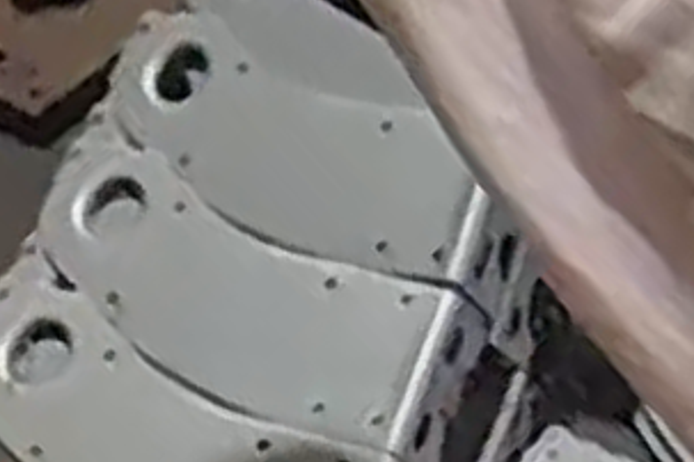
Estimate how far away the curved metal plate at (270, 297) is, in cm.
53.7
